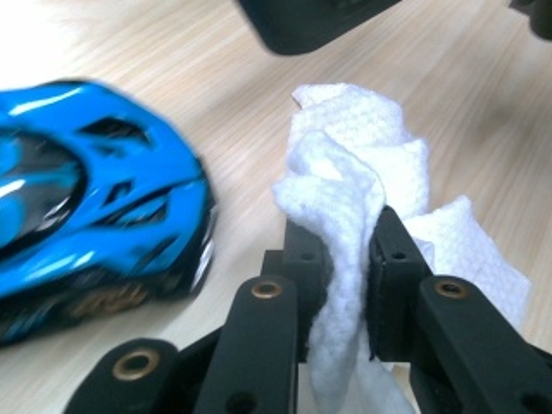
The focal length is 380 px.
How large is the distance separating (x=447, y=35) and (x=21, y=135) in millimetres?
213

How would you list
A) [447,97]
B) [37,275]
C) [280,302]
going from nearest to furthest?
[280,302]
[37,275]
[447,97]

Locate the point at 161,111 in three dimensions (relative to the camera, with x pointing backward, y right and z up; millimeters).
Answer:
(-146, -43, 36)

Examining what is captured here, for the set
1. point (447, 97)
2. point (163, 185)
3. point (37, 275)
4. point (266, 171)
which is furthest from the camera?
point (447, 97)

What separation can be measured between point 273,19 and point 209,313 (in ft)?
0.259

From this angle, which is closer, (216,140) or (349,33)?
(216,140)

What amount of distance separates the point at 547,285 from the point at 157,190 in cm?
13.8

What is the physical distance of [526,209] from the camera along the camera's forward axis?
14.8 centimetres

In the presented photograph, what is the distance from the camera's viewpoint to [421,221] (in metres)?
0.096

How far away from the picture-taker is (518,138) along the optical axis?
171 millimetres

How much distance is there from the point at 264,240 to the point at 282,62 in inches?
3.62

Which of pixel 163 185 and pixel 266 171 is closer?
pixel 163 185

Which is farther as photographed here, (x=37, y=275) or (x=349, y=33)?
(x=349, y=33)

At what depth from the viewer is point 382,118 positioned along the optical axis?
0.349 ft

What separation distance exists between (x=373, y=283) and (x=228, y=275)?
54 millimetres

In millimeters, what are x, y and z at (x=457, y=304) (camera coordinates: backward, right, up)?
(-59, 30, -16)

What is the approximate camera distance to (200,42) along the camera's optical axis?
0.171 metres

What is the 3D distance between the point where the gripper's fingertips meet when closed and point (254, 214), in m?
0.029

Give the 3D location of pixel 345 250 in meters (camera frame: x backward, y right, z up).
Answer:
(-0.077, 0.015, -0.009)

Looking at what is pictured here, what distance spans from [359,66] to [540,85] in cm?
10.9

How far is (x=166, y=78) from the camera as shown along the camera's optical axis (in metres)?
0.155

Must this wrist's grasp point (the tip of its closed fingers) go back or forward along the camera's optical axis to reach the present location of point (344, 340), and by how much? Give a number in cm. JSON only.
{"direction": "back", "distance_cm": 3.7}

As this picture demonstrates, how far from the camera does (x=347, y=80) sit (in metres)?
0.173

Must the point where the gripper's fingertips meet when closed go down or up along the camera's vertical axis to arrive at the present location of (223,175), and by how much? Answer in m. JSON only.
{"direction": "up", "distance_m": 0.019}

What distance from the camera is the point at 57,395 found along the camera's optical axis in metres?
0.093

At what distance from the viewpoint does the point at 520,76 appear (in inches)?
7.85

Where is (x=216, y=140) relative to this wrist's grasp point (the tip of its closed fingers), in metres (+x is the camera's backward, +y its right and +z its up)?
(-0.030, -0.040, 0.032)
